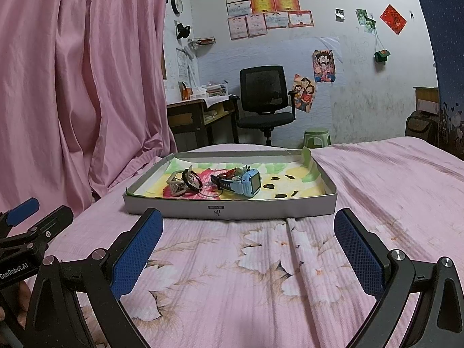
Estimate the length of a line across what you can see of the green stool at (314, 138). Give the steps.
True size ≈ 26.8 cm
Edges: (303, 138), (330, 138)
Size in pixels = 330 - 303 = 27 px
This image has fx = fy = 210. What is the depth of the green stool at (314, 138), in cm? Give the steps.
Distance from the camera = focal length · true size / size in pixels = 210 · 26.8 / 27 = 208.4 cm
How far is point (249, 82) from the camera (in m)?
1.97
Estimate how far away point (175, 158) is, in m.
0.51
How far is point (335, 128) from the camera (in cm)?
215.7
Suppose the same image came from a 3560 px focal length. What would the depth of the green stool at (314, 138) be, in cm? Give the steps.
Distance from the camera = focal length · true size / size in pixels = 3560 · 26.8 / 27 = 3533.6 cm
